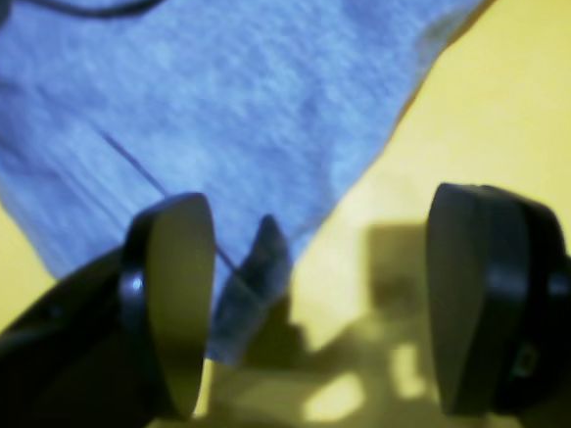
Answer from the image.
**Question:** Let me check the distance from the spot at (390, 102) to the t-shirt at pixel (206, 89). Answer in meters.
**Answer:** Around 0.059 meters

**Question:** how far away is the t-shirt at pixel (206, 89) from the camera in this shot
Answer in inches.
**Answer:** Around 6.9 inches

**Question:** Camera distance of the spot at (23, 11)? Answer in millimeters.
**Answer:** Around 192 millimeters

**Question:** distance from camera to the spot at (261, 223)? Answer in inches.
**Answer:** Around 6.7 inches

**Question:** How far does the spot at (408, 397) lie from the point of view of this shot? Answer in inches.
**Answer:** Around 6.5 inches

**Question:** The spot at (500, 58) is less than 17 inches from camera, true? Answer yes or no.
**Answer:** Yes

